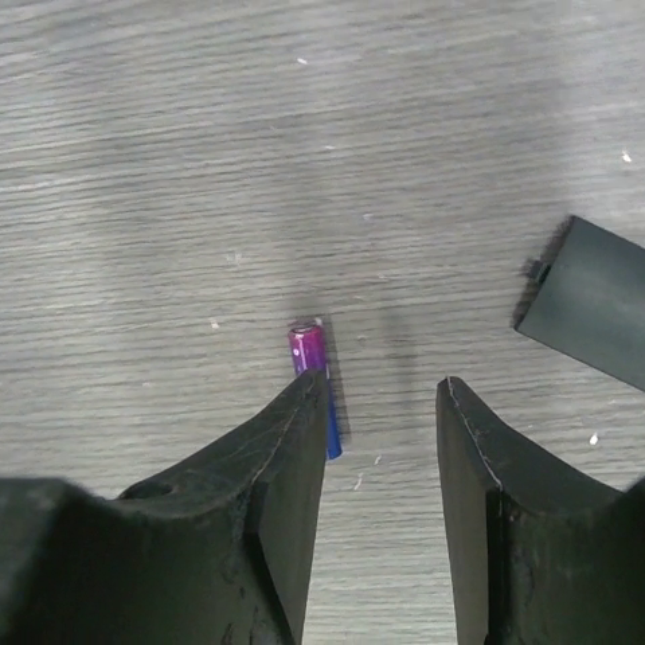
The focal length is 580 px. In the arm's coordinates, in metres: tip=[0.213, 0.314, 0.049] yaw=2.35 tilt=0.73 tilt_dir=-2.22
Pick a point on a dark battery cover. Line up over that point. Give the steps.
Dark battery cover: at (626, 309)
Where the gripper would land: (398, 360)
Gap right in the picture ≈ 0.067 m
Gap up in the picture ≈ 0.018 m
Picture right, in the arm's axes = (cos(yaw), sin(yaw)) = (cos(2.35), sin(2.35)) = (-0.703, 0.711)
Picture up, in the arm's axes = (-sin(yaw), cos(yaw)) = (-0.711, -0.703)
Move = gap right × picture right + gap up × picture up = 0.067 × (-0.703, 0.711) + 0.018 × (-0.711, -0.703) = (-0.060, 0.035) m
Goal = tip + move = (0.213, 0.314) + (-0.060, 0.035) = (0.153, 0.349) m
Distance to move = √((-0.060)² + 0.035²) = 0.069 m
Lined up to begin with (within 0.02 m)? 0.069 ≥ 0.02, so no
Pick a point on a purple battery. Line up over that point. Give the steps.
Purple battery: at (308, 347)
Where the gripper would land: (398, 360)
Gap right in the picture ≈ -0.028 m
Gap up in the picture ≈ 0.005 m
Picture right, in the arm's axes = (cos(yaw), sin(yaw)) = (cos(2.35), sin(2.35)) = (-0.703, 0.711)
Picture up, in the arm's axes = (-sin(yaw), cos(yaw)) = (-0.711, -0.703)
Move = gap right × picture right + gap up × picture up = -0.028 × (-0.703, 0.711) + 0.005 × (-0.711, -0.703) = (0.016, -0.023) m
Goal = tip + move = (0.213, 0.314) + (0.016, -0.023) = (0.229, 0.291) m
Distance to move = √(0.016² + (-0.023)²) = 0.028 m
Lined up to begin with (within 0.02 m)? 0.028 ≥ 0.02, so no
